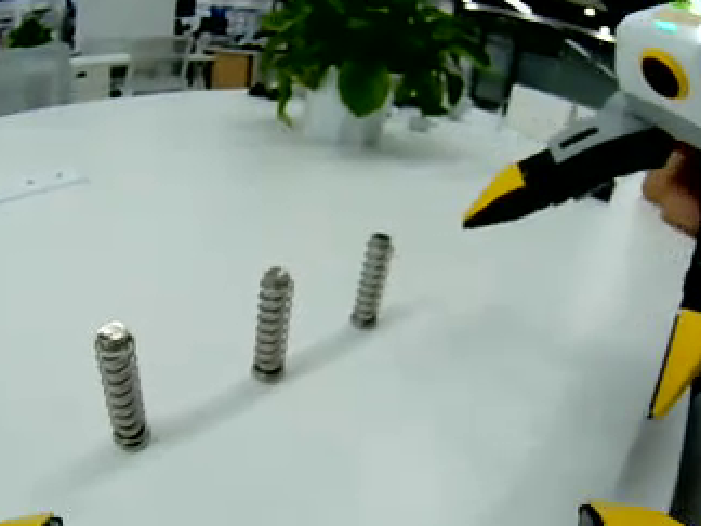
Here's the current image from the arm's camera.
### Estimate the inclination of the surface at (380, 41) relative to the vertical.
15°

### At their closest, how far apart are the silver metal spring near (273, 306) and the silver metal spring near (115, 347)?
3 inches

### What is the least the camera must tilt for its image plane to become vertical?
27°

